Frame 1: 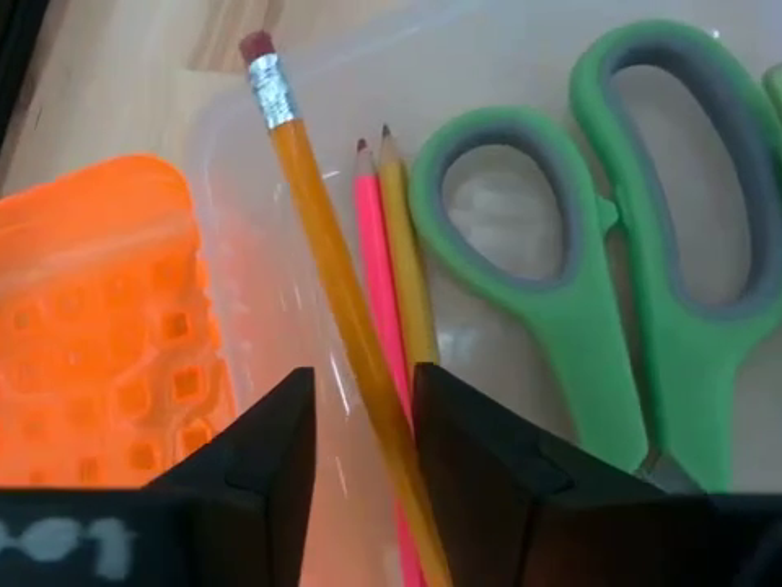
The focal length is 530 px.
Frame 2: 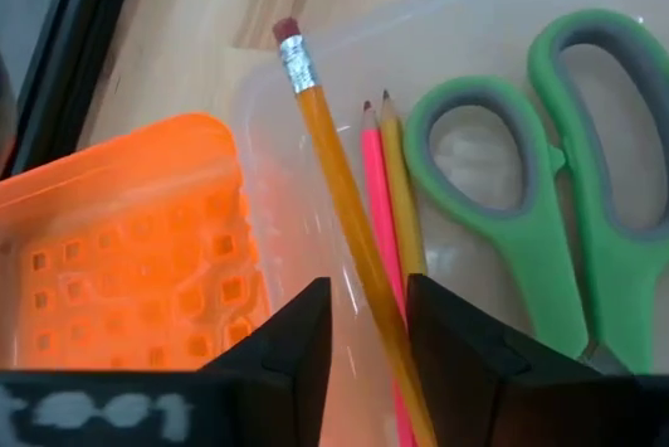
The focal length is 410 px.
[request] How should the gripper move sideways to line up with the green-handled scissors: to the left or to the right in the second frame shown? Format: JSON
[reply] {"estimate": "right"}
